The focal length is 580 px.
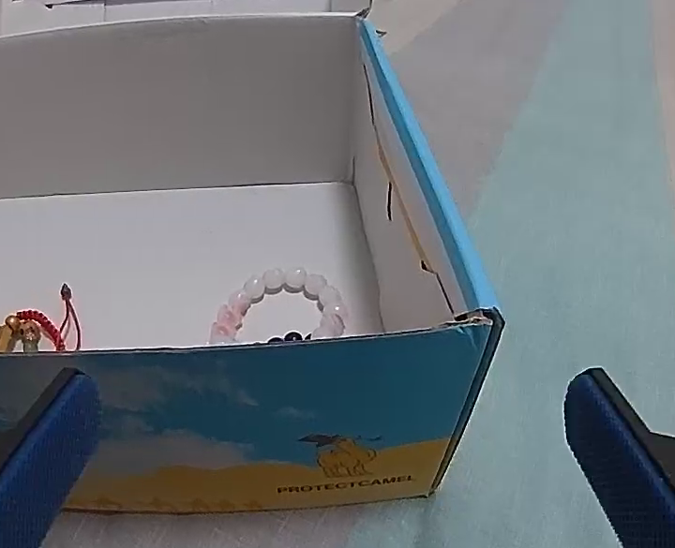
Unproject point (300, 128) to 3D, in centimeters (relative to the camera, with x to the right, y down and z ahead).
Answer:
(-2.3, -9.1, 35.6)

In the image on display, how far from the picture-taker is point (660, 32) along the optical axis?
70.9 centimetres

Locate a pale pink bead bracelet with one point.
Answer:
(282, 305)

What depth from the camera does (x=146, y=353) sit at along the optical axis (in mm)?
143

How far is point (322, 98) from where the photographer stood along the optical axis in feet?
1.123

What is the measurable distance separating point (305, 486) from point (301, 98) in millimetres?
229

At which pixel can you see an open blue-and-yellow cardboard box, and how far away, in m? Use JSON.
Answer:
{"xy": [135, 432], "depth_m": 0.171}

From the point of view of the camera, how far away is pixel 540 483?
234mm

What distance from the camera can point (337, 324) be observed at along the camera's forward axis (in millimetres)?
296

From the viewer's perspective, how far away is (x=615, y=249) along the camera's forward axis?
0.344 metres

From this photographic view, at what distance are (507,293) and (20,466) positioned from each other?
27.9cm

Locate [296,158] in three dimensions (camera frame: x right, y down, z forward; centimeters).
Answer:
(-2.7, -7.5, 37.1)

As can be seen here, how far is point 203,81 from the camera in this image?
32.6 cm

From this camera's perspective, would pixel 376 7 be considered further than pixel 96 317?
Yes

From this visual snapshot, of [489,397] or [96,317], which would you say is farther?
[96,317]

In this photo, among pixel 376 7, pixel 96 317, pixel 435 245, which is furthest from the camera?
pixel 376 7

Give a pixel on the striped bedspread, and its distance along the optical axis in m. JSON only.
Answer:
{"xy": [651, 262], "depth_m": 0.333}

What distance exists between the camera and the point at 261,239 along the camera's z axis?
0.345m

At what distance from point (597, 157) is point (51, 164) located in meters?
0.415

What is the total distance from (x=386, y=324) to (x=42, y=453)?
0.220 m
